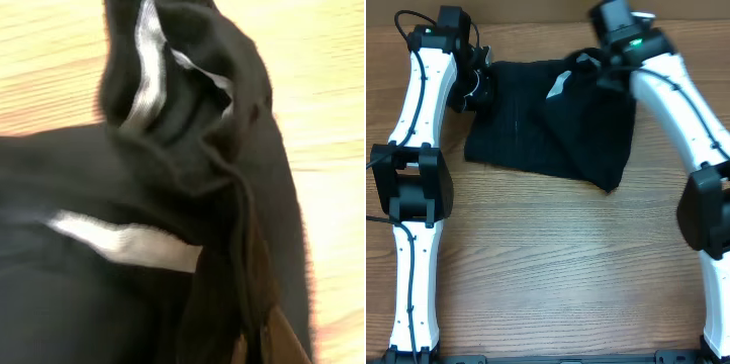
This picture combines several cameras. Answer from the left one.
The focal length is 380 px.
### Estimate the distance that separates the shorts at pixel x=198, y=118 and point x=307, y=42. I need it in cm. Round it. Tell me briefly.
The direct distance between the shorts at pixel x=198, y=118 and point x=307, y=42 works out to 8 cm.

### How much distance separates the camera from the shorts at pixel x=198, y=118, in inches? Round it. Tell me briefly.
The distance between the lens and the shorts at pixel x=198, y=118 is 8 in.

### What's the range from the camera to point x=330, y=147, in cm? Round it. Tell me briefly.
The depth of point x=330, y=147 is 21 cm.

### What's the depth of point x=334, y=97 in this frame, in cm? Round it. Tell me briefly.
Along the camera's viewing axis, point x=334, y=97 is 21 cm out.

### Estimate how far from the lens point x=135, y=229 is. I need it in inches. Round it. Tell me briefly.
Point x=135, y=229 lies at roughly 8 in from the camera.

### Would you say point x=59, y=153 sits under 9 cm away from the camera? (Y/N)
N.

